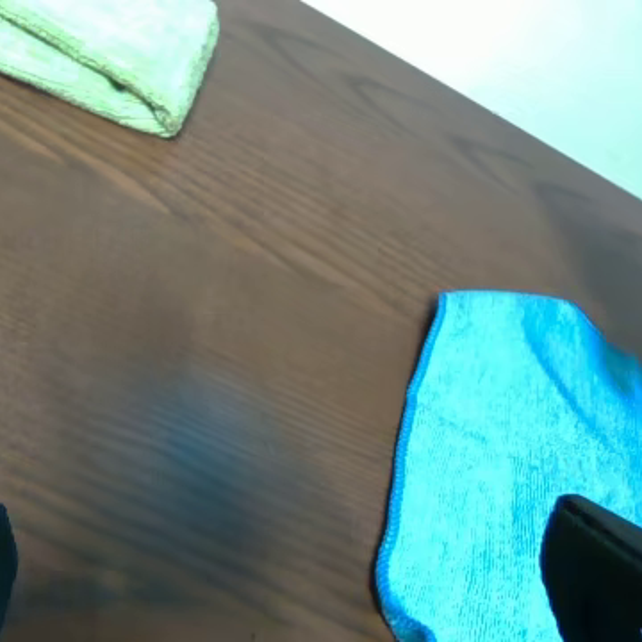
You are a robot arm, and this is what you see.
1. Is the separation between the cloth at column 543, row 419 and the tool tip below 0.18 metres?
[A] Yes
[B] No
[B]
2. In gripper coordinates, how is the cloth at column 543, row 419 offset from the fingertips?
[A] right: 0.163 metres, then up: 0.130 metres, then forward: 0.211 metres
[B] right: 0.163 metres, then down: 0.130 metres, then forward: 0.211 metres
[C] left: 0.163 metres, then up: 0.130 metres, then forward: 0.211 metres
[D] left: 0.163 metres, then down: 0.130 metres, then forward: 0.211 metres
[B]
